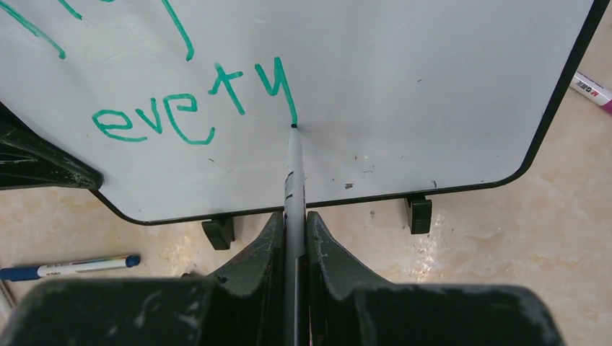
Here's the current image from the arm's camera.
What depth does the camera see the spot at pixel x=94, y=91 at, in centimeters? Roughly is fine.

16 cm

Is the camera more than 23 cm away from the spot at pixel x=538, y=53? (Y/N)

N

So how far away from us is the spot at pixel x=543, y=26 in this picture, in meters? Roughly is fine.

0.14 m

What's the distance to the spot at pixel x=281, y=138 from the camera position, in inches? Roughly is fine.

7 in

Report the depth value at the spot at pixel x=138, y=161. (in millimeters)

203 mm

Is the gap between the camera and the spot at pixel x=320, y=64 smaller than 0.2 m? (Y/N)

Y

